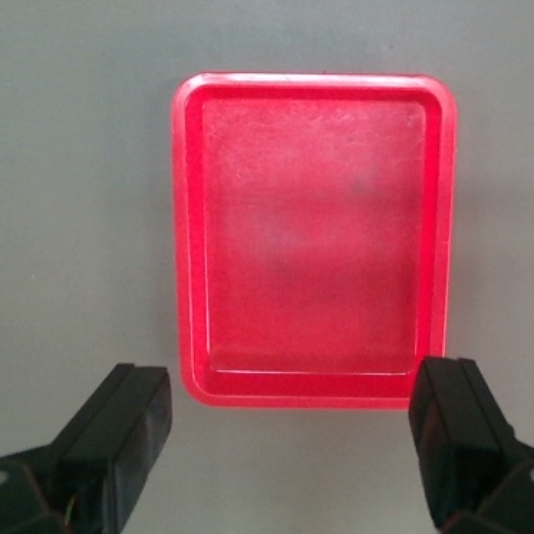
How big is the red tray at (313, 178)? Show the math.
Actual size ≈ 32.9 cm
Edge pixels: (309, 407), (314, 75)
Size in pixels = √((314 − 309)² + (407 − 75)²) = 332 px
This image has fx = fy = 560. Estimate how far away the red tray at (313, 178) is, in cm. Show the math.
Depth = focal length × actual size / size in pixels = 560 × 32.9 / 332 = 55.5 cm
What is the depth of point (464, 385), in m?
0.199
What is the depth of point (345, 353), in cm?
58.3
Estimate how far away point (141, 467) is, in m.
0.174
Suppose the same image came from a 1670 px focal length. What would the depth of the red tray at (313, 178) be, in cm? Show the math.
Depth = focal length × actual size / size in pixels = 1670 × 32.9 / 332 = 165.5 cm
